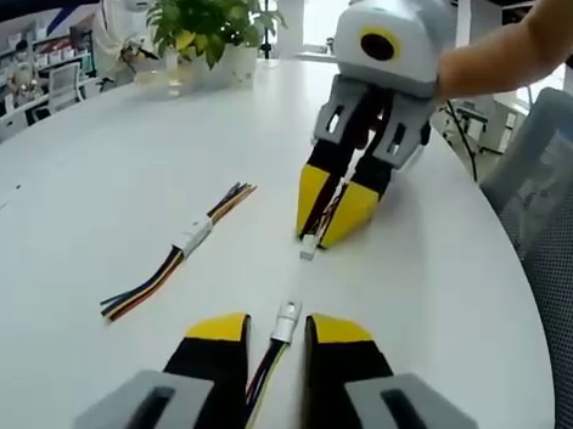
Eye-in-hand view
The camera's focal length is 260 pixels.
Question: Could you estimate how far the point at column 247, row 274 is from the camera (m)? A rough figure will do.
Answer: Looks like 0.15 m.

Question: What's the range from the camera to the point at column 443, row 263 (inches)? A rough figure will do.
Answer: Looks like 6 in.

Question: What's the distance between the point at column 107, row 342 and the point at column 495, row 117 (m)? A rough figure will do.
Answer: It comes to 3.97 m.

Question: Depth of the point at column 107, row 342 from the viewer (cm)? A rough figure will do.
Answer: About 10 cm.

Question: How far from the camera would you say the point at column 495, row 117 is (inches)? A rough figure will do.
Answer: Roughly 95 in.

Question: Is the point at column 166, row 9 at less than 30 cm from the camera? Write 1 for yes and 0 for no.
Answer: 0

